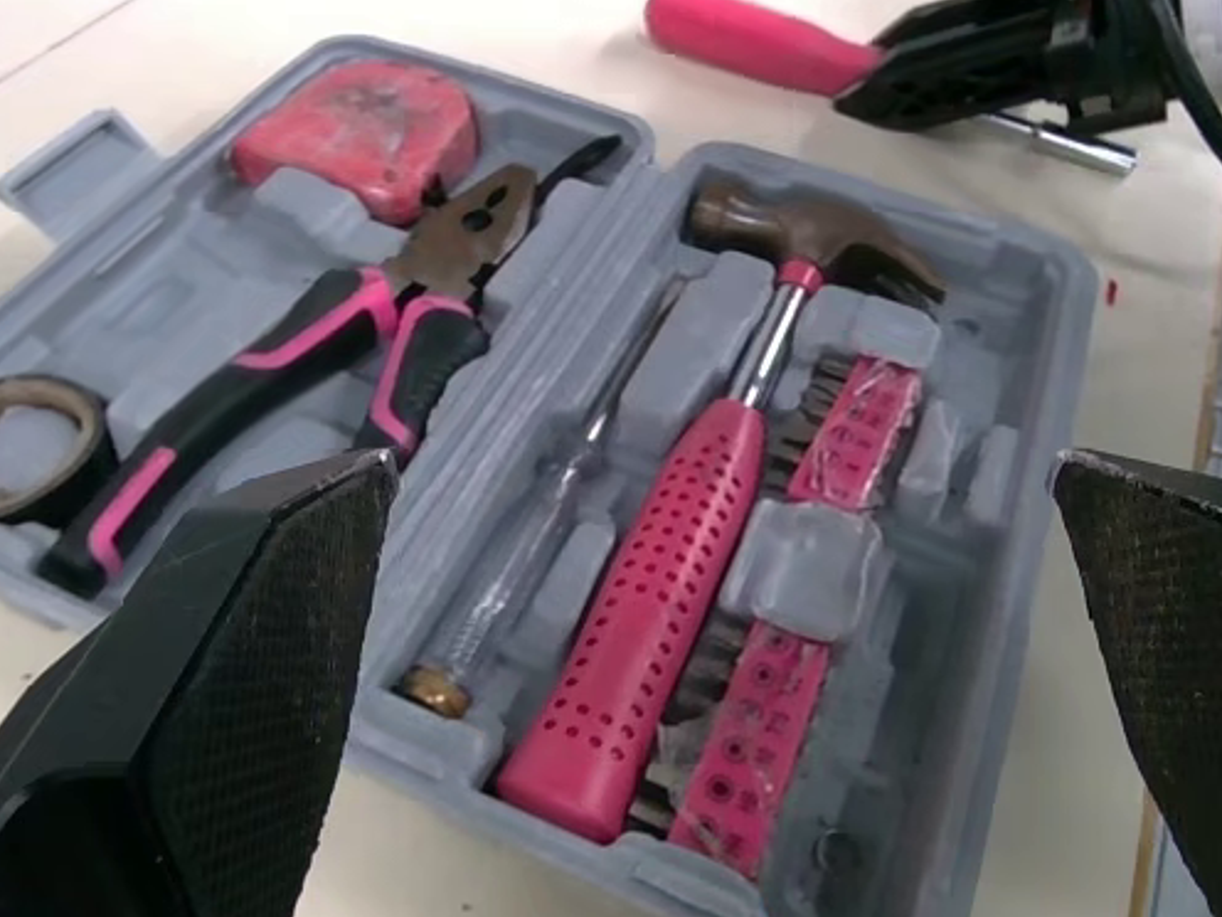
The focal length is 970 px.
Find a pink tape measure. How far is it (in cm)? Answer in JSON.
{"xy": [353, 124], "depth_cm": 28.1}
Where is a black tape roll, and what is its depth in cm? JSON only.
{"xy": [3, 447], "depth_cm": 21.7}
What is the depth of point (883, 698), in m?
0.194
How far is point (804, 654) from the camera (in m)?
0.189
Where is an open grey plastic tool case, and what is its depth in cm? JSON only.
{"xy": [146, 250], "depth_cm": 25.8}
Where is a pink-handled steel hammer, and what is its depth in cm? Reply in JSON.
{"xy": [698, 560], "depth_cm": 20.2}
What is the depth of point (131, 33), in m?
0.341
